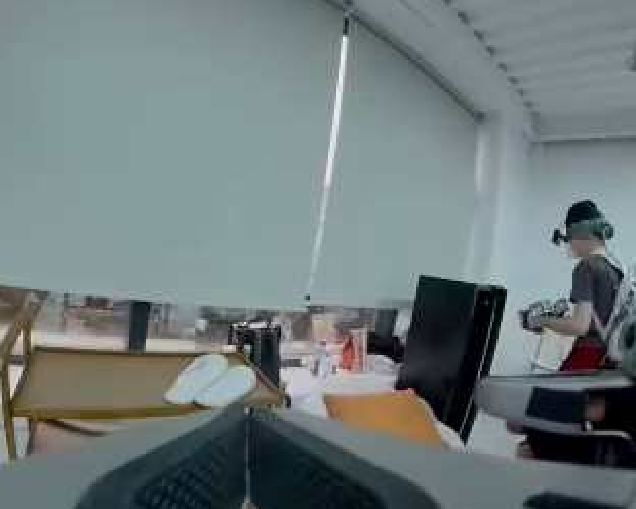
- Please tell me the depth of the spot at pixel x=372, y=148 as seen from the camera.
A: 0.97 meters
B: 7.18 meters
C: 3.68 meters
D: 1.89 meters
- D: 1.89 meters
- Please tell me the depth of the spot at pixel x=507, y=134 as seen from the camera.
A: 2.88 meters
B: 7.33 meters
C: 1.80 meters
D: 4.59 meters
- A: 2.88 meters
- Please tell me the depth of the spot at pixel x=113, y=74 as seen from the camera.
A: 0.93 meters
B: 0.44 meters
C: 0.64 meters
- A: 0.93 meters
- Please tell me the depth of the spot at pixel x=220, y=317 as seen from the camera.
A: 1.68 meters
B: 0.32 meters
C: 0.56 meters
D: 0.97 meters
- A: 1.68 meters
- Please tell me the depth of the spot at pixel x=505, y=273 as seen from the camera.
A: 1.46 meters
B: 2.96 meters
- B: 2.96 meters
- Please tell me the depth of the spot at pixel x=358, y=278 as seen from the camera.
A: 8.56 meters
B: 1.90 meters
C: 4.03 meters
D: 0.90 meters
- B: 1.90 meters
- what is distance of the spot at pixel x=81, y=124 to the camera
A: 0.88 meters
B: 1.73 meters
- A: 0.88 meters
